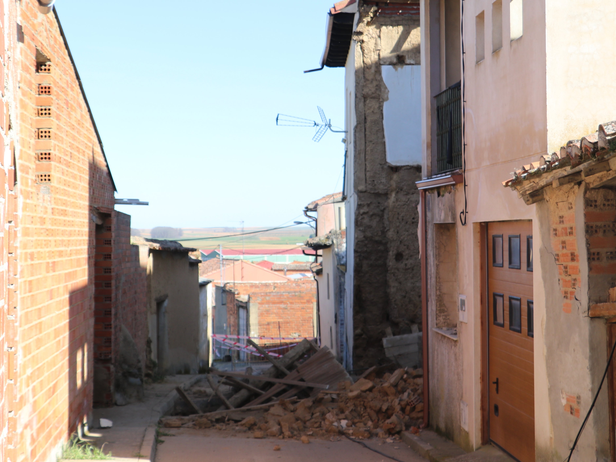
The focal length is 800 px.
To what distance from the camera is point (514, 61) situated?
867 centimetres

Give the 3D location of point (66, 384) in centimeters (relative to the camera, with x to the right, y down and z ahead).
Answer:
(-265, 168, 876)

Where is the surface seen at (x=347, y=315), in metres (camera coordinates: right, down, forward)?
(0.91, 1.94, 18.35)

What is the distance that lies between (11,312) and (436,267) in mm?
7189

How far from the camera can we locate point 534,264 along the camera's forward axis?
804cm

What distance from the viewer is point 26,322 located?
21.4 feet

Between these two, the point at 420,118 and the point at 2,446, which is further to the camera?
the point at 420,118

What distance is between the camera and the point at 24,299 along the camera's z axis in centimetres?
640

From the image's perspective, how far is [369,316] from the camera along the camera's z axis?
1755 centimetres

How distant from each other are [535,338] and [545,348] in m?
0.28

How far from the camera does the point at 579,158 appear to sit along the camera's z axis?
6.31 meters

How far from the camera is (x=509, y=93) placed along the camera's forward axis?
348 inches

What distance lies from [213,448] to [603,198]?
6.61 m

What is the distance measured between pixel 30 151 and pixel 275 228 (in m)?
33.4

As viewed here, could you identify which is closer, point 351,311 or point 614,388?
point 614,388

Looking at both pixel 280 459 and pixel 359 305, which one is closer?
pixel 280 459

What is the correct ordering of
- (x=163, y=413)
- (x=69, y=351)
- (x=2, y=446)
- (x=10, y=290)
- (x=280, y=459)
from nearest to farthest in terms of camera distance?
(x=2, y=446) < (x=10, y=290) < (x=69, y=351) < (x=280, y=459) < (x=163, y=413)

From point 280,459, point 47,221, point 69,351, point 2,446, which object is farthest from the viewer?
point 280,459

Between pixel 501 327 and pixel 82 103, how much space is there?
580cm

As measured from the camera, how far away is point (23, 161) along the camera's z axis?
645cm

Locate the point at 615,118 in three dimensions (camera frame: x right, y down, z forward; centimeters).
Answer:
(300, -109, 777)

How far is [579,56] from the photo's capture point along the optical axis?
7.73 m

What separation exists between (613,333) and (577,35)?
9.56 ft
